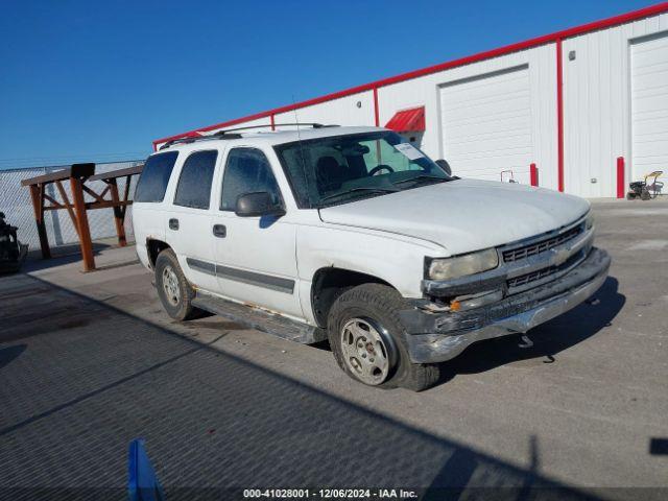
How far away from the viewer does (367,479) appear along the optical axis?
2982mm

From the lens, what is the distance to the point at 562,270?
4.00 m

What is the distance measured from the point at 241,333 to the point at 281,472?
116 inches

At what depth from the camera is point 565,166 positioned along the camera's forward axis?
1617 centimetres

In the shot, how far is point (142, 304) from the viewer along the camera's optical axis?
8070mm

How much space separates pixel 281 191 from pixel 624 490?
10.1 ft

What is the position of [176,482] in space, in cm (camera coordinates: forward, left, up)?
(315, 87, -129)

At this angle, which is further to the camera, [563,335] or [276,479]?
[563,335]

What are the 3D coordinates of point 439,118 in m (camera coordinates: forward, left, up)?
(19.38, -3.63, 4.52)

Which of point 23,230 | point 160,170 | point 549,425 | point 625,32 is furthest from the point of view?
point 23,230

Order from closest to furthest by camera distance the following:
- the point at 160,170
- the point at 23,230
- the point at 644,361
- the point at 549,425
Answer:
1. the point at 549,425
2. the point at 644,361
3. the point at 160,170
4. the point at 23,230

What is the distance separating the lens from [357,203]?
4.35 metres

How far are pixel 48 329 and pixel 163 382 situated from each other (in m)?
3.21

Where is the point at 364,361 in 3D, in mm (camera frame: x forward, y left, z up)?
(4102, -223, -805)

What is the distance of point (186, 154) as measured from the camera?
19.9 feet

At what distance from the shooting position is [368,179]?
480 centimetres

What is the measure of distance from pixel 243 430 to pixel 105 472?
844 millimetres

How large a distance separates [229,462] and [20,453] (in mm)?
1471

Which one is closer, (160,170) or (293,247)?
(293,247)

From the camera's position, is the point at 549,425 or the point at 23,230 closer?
the point at 549,425

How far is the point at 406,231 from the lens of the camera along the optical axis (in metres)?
3.66

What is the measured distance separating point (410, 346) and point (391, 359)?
269 millimetres

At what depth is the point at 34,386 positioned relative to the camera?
4.94m
